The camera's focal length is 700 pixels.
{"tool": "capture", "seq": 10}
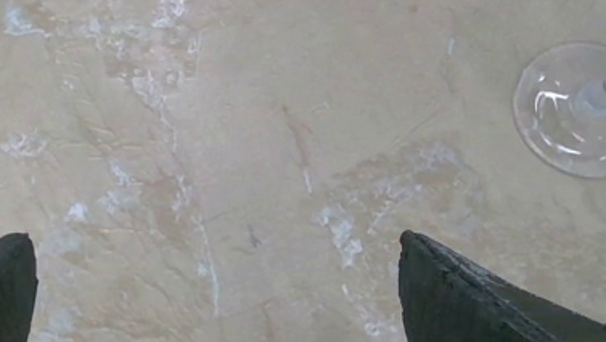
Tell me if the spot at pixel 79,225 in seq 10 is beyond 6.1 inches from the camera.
Yes
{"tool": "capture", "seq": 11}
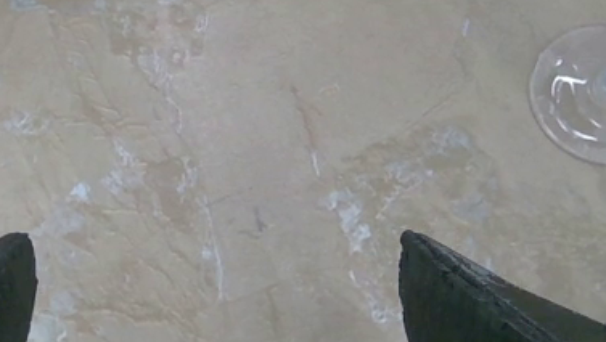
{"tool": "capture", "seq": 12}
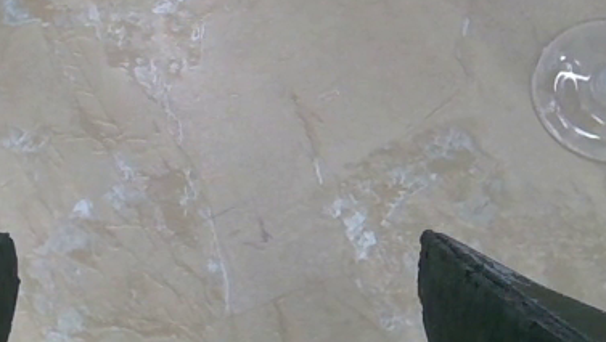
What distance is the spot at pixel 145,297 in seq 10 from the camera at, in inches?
Roughly 12.8 inches from the viewpoint.
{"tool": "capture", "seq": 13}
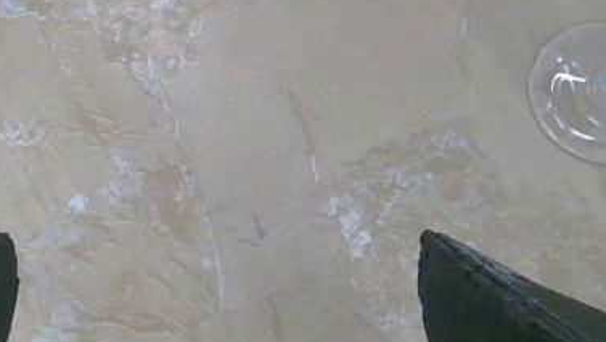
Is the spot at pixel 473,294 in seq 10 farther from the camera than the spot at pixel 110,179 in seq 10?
No
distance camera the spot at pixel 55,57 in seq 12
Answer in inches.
Approximately 13.3 inches.
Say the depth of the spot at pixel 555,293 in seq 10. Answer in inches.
Roughly 13.0 inches.
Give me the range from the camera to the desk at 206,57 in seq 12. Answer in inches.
I'd estimate 13.3 inches.
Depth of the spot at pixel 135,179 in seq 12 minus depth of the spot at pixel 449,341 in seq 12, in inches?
About 7.7 inches.
